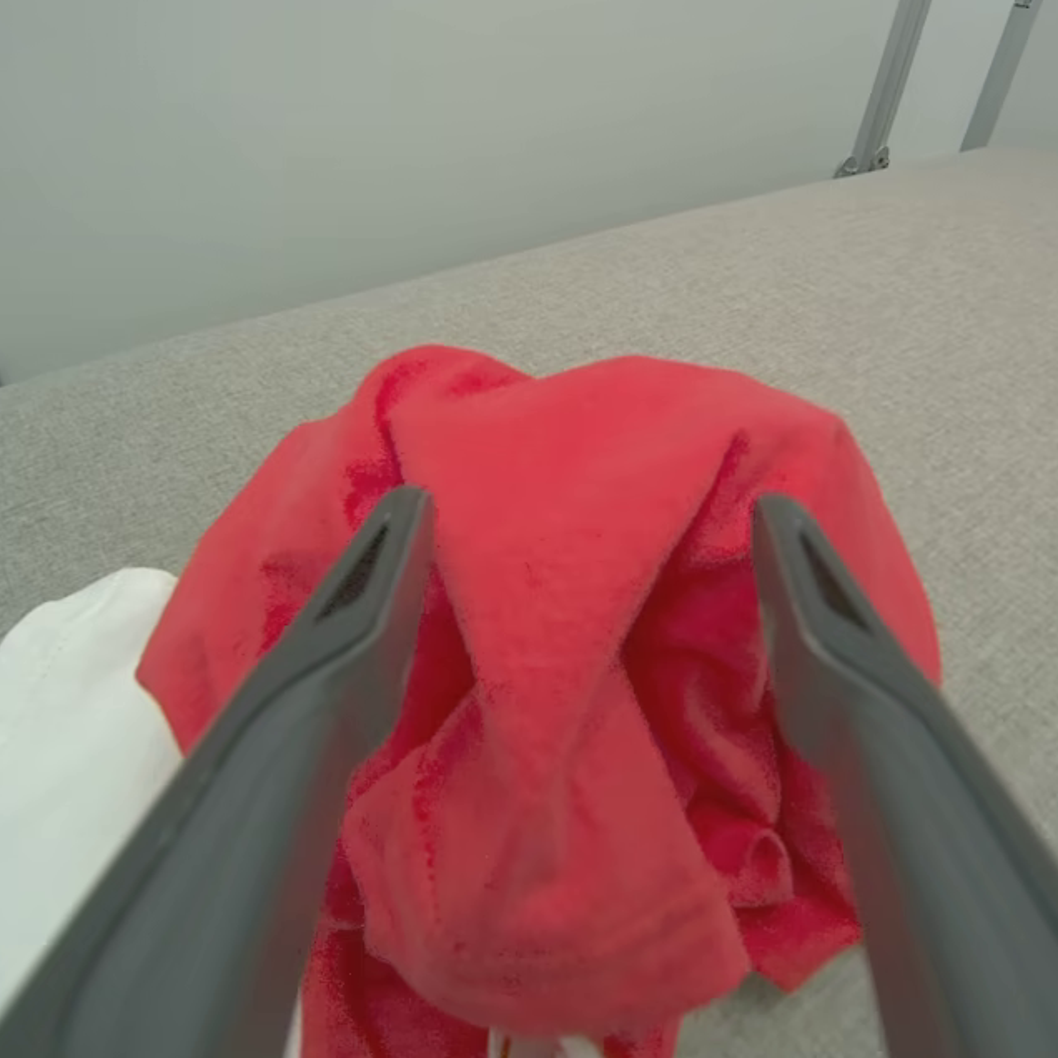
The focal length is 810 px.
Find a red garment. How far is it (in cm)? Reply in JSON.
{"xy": [584, 867], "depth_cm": 10.4}
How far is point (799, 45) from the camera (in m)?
0.86
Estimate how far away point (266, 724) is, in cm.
7.2
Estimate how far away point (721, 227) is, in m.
0.50
